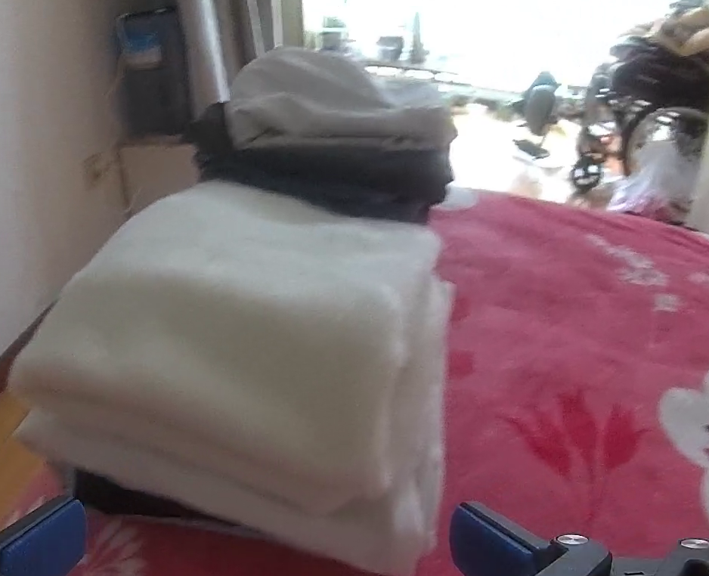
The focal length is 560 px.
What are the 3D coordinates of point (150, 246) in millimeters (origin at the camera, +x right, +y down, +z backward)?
(-126, -28, -339)

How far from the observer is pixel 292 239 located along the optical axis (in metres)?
0.380

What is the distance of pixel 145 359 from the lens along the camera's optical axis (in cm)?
27.2

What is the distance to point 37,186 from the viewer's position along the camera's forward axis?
1215mm

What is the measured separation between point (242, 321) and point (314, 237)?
117 mm

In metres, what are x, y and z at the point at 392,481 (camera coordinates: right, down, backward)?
(0.020, 0.095, -0.270)

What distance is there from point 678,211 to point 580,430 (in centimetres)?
176.2

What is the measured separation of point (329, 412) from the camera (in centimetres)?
26.8

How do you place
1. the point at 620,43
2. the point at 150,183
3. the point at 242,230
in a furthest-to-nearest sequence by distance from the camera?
the point at 620,43 → the point at 150,183 → the point at 242,230

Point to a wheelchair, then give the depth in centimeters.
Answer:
[637, 107], 197.8 centimeters

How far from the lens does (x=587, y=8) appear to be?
9.045 ft

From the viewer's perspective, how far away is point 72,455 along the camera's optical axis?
0.287 m

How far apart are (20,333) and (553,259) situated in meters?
1.186

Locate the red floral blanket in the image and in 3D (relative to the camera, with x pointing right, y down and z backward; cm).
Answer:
(604,357), at (25.5, 6.1, -53.5)

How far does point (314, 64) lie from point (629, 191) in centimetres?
163.5

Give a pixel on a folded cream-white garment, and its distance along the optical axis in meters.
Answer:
(244, 372), 0.276 meters

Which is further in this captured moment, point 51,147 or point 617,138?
point 617,138

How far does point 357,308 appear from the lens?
0.298 meters

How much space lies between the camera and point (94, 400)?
26.5cm

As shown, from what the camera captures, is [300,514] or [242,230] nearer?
[300,514]
